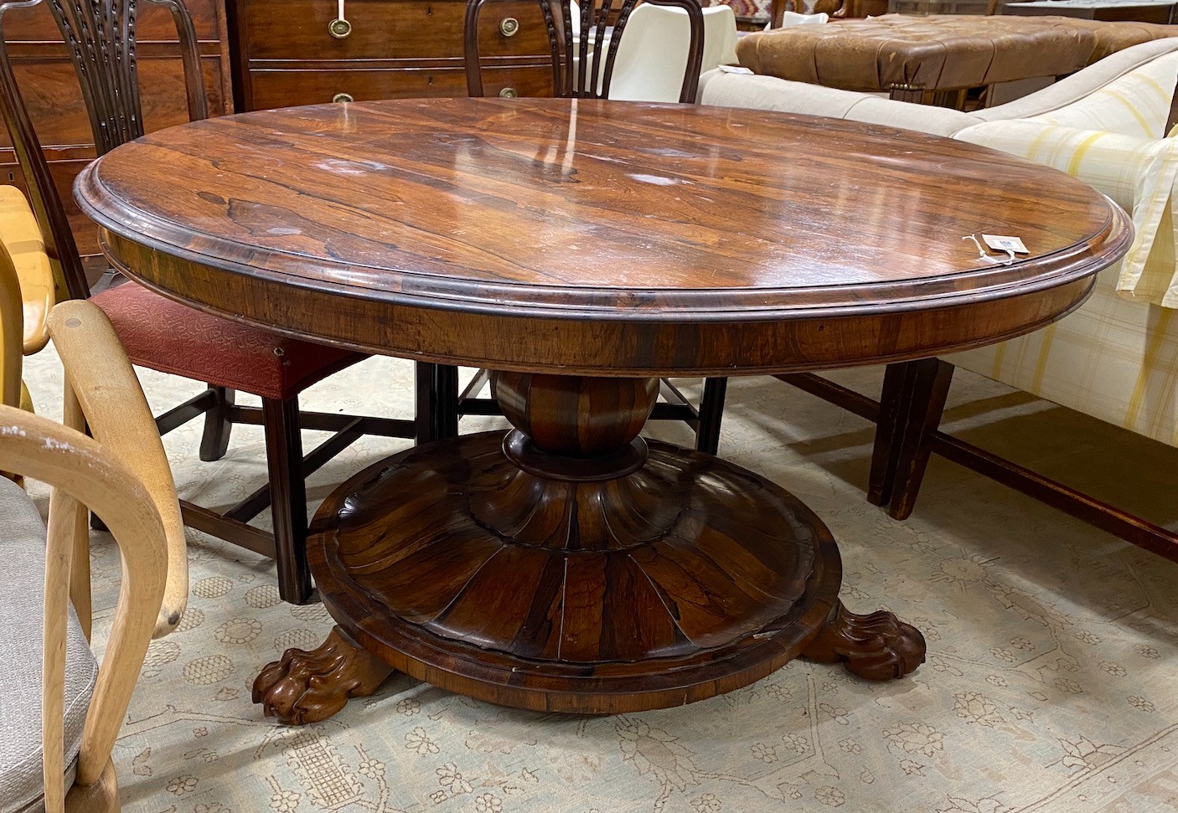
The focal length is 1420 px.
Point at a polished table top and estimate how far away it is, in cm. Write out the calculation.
Position in the image: (592, 226)
Opposite edges: (84, 205), (1123, 247)
Size in the image = sqrt((1123 - 84)^2 + (247 - 205)^2) = 1040 px
Actual size ≈ 122.7 cm
Depth = focal length * actual size / size in the image = 1420 * 122.7 / 1040 = 167.5 cm
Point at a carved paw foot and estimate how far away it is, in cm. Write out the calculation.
Position in the image: (318, 680)
Opposite edges: (255, 702), (380, 661)
Size in the image = sqrt((380 - 255)^2 + (702 - 661)^2) = 132 px
Actual size ≈ 19.1 cm
Depth = focal length * actual size / size in the image = 1420 * 19.1 / 132 = 205.5 cm
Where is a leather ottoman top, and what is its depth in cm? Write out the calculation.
Position in the image: (920, 49)
Opposite edges: (736, 53), (1093, 46)
Size in the image = sqrt((1093 - 736)^2 + (53 - 46)^2) = 357 px
Actual size ≈ 81.9 cm
Depth = focal length * actual size / size in the image = 1420 * 81.9 / 357 = 325.8 cm
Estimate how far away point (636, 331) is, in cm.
148.2
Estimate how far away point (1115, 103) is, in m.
2.645
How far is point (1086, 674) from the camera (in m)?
2.222
